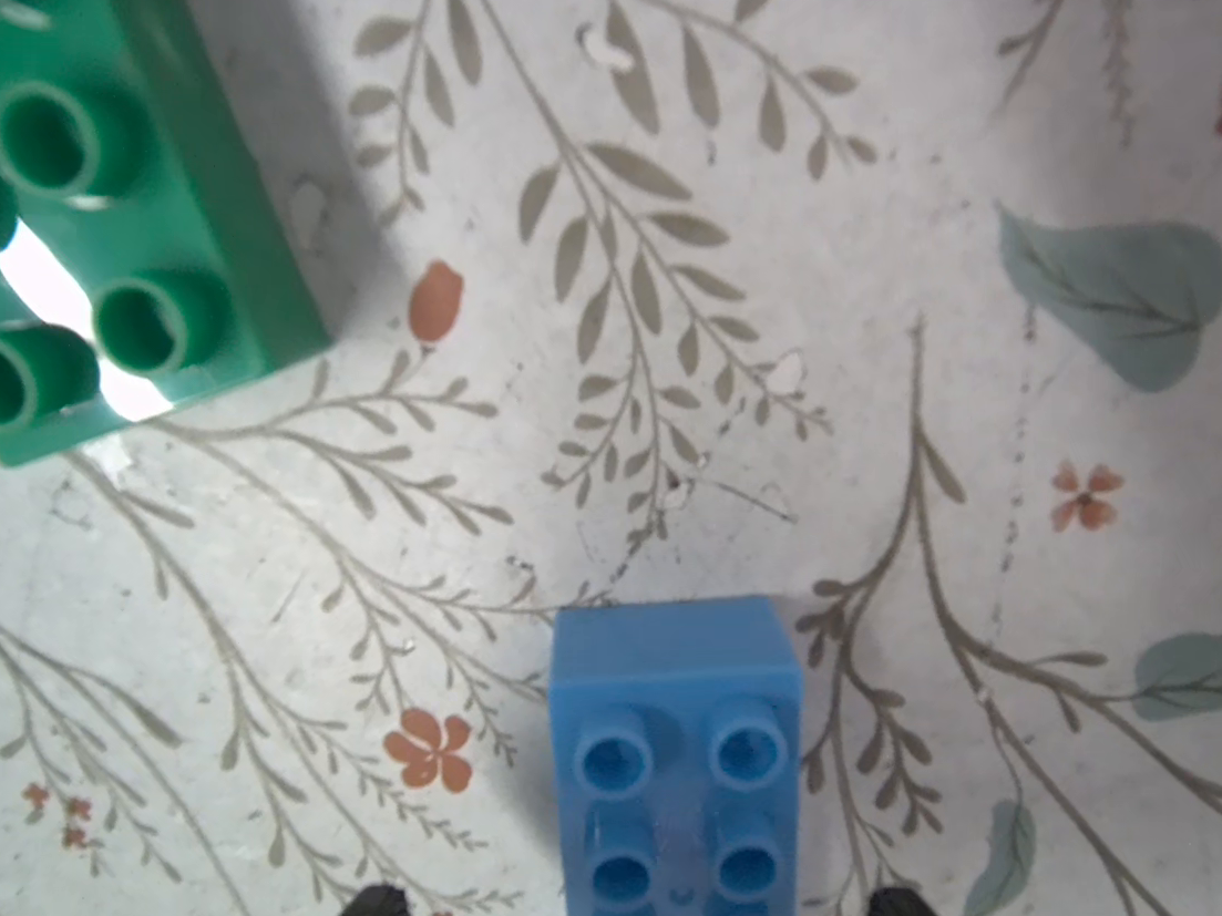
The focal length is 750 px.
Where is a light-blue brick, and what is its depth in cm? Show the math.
Position in the image: (673, 837)
Endpoints: (561, 857), (798, 838)
Size in the image = √((798 − 561)² + (857 − 838)²) = 238 px
Real size ≈ 3.1 cm
Depth = focal length × real size ÷ size in the image = 750 × 3.1 ÷ 238 = 9.8 cm
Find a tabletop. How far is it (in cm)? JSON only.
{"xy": [1077, 89], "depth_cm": 9.1}
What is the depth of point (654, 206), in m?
0.093
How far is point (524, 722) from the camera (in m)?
0.115
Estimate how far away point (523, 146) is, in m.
0.090
